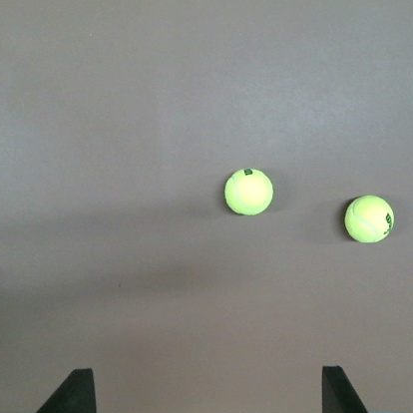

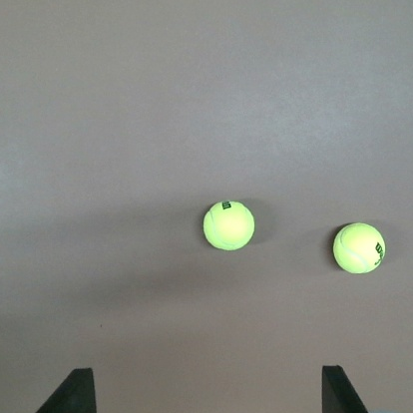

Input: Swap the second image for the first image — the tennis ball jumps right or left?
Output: right
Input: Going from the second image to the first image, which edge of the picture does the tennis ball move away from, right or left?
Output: left
